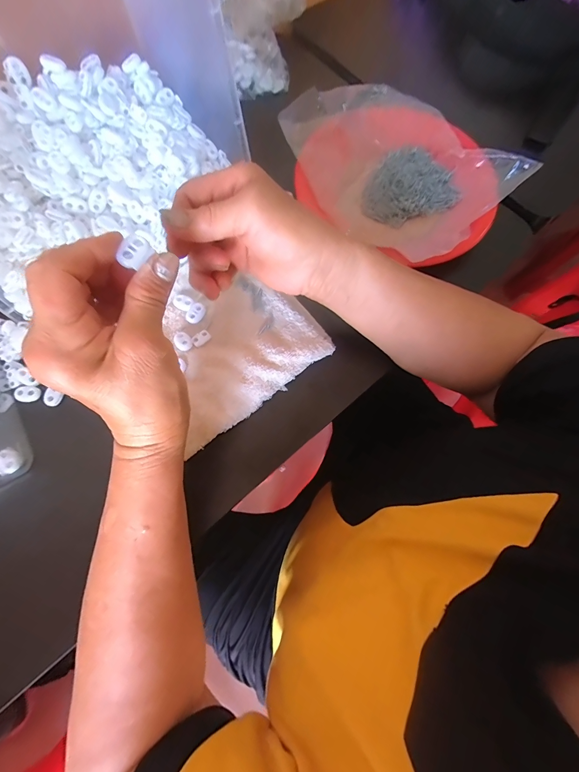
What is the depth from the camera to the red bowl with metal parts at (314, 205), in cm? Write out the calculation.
Edge pixels: (294, 189), (477, 147)
True size across the view ≈ 22.4 cm
Apparent size = √((477 - 294)² + (189 - 147)²) = 188 px
Focal length ≈ 330 px
Distance from the camera = focal length · true size / apparent size = 330 · 22.4 / 188 = 39.3 cm
